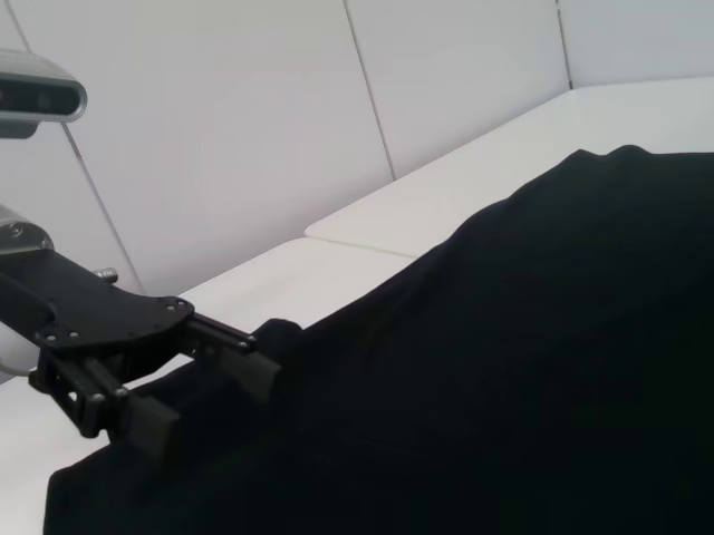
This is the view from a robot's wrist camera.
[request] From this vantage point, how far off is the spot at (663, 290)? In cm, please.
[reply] 48.3cm
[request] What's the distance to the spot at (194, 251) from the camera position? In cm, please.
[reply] 88.4cm
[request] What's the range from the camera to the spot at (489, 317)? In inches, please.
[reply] 20.5in
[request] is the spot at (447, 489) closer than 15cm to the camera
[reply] No
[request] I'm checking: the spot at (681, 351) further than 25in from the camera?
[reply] No
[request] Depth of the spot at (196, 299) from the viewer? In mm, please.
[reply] 786mm
